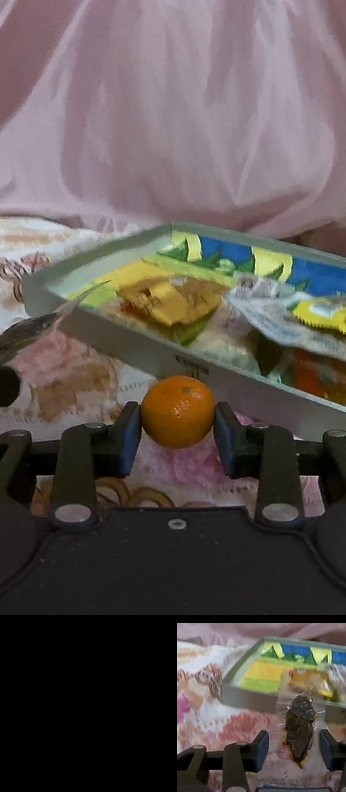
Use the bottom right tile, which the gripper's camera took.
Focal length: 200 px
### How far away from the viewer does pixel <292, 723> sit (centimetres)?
About 15.0 centimetres

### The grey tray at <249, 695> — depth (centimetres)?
About 27.4 centimetres

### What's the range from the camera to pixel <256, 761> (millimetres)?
About 102 millimetres

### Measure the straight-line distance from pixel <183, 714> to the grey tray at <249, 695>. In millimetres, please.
About 96 millimetres

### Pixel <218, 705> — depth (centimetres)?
About 28.7 centimetres

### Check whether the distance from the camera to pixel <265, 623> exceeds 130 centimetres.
No

